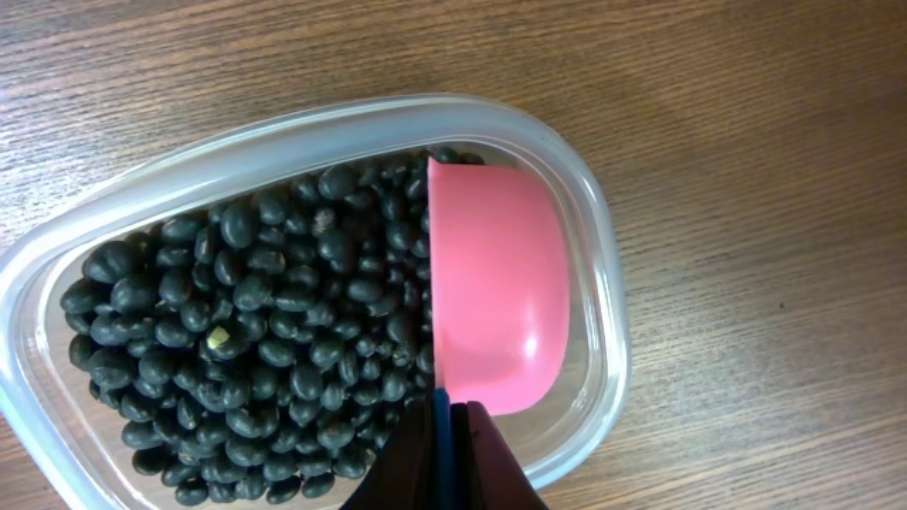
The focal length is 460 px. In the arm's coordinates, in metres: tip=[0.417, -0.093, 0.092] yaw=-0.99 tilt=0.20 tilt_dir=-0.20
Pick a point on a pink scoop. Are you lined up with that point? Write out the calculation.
Pink scoop: at (496, 291)
Where the gripper would land: (436, 371)
Error right in the image: about 0.016 m
Error up in the image: about 0.018 m
Image right, in the arm's axes = (cos(yaw), sin(yaw)) = (cos(-0.99), sin(-0.99)) = (0.549, -0.836)
Image up, in the arm's axes = (-sin(yaw), cos(yaw)) = (0.836, 0.549)
Move = error right * image right + error up * image up = 0.016 * (0.549, -0.836) + 0.018 * (0.836, 0.549) = (0.024, -0.003) m
Target = tip + move = (0.417, -0.093) + (0.024, -0.003) = (0.441, -0.096) m
Distance to move = sqrt(0.024^2 + (-0.003)^2) = 0.024 m
Lined up (within 0.02 m)? 0.024 >= 0.02, so no
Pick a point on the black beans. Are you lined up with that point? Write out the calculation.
Black beans: at (241, 340)
Where the gripper would land: (436, 371)
Error right in the image: about -0.052 m
Error up in the image: about 0.002 m
Image right, in the arm's axes = (cos(yaw), sin(yaw)) = (cos(-0.99), sin(-0.99)) = (0.549, -0.836)
Image up, in the arm's axes = (-sin(yaw), cos(yaw)) = (0.836, 0.549)
Move = error right * image right + error up * image up = -0.052 * (0.549, -0.836) + 0.002 * (0.836, 0.549) = (-0.027, 0.045) m
Target = tip + move = (0.417, -0.093) + (-0.027, 0.045) = (0.390, -0.048) m
Distance to move = sqrt((-0.027)^2 + 0.045^2) = 0.052 m
Lined up (within 0.02 m)? 0.052 >= 0.02, so no
